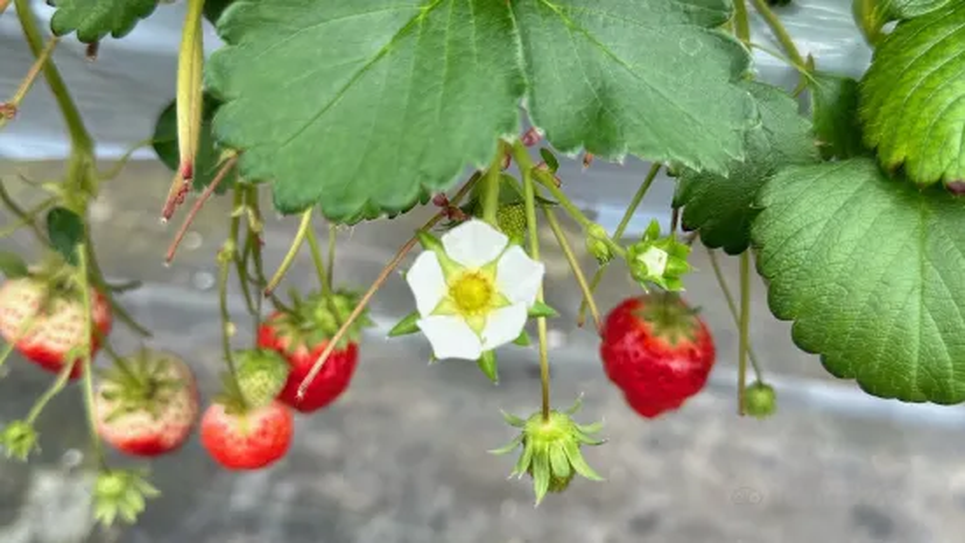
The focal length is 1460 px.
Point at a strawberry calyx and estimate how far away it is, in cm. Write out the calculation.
Position in the image: (552, 449)
Endpoints: (493, 452), (601, 428)
Size in pixels = √((601 − 493)² + (452 − 428)²) = 111 px
Actual size ≈ 2.8 cm
Distance = focal length × actual size ÷ size in pixels = 1460 × 2.8 ÷ 111 = 36.8 cm
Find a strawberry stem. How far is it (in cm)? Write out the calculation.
Position in the image: (535, 254)
Endpoints: (521, 142), (549, 419)
Size in pixels = √((549 − 521)² + (419 − 142)²) = 278 px
Actual size ≈ 7.0 cm
Distance = focal length × actual size ÷ size in pixels = 1460 × 7.0 ÷ 278 = 36.8 cm
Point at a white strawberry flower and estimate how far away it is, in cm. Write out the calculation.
Position in the image: (473, 289)
Endpoints: (447, 358), (494, 228)
Size in pixels = √((494 − 447)² + (358 − 228)²) = 138 px
Actual size ≈ 3.2 cm
Distance = focal length × actual size ÷ size in pixels = 1460 × 3.2 ÷ 138 = 33.9 cm
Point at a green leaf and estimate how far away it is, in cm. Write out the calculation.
Position in the image: (746, 177)
Endpoints: (701, 240), (795, 102)
Size in pixels = √((795 − 701)² + (240 − 102)²) = 167 px
Actual size ≈ 4.6 cm
Distance = focal length × actual size ÷ size in pixels = 1460 × 4.6 ÷ 167 = 40.2 cm
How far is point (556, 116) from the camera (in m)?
0.344
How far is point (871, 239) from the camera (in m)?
0.387
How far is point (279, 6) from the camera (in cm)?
34.3
